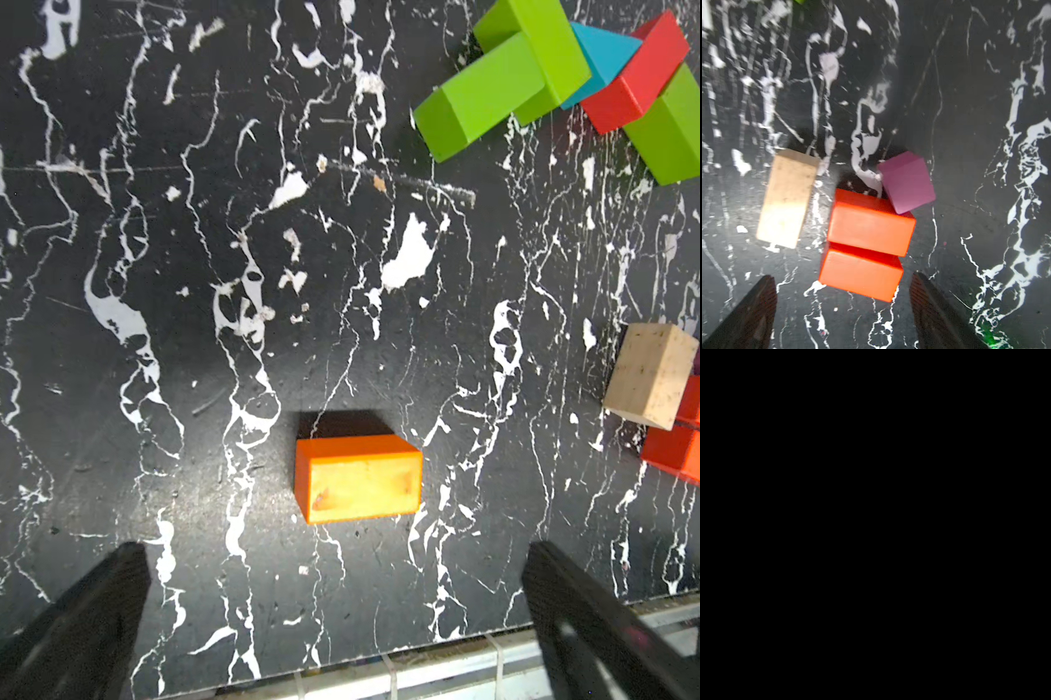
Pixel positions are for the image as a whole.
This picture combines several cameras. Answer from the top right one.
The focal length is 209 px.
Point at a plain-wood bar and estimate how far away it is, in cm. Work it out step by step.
Position in the image: (786, 201)
Opposite edges: (765, 190), (809, 203)
Size in the image = sqrt((809 - 765)^2 + (203 - 190)^2) = 46 px
Physical size ≈ 2.9 cm
Distance = focal length * physical size / size in the image = 209 * 2.9 / 46 = 13.2 cm
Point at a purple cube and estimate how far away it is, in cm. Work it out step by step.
Position in the image: (907, 182)
Opposite edges: (885, 190), (928, 172)
Size in the image = sqrt((928 - 885)^2 + (190 - 172)^2) = 47 px
Physical size ≈ 3.0 cm
Distance = focal length * physical size / size in the image = 209 * 3.0 / 47 = 13.3 cm
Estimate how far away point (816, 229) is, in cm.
17.5
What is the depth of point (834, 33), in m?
0.145
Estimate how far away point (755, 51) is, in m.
0.146
